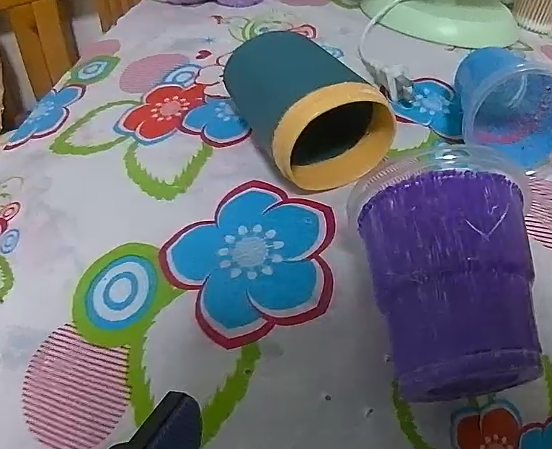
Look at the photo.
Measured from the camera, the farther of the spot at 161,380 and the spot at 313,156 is the spot at 313,156.
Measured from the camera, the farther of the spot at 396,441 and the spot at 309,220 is the spot at 309,220.
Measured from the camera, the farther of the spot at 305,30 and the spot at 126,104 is the spot at 305,30.
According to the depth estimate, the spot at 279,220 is 9.1 inches from the camera.
